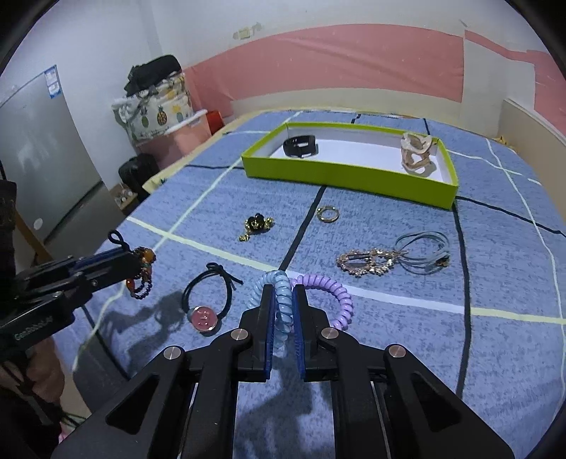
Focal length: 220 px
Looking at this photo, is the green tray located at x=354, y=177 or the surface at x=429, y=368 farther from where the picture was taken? The more distant is the green tray located at x=354, y=177.
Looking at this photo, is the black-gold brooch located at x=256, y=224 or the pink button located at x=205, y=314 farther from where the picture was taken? The more distant is the black-gold brooch.
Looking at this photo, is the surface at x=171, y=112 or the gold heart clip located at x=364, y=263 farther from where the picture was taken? The more distant is the surface at x=171, y=112.
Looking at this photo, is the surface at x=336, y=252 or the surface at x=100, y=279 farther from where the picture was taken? The more distant is the surface at x=336, y=252.
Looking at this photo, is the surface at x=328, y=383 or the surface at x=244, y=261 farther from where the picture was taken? The more distant is the surface at x=244, y=261.
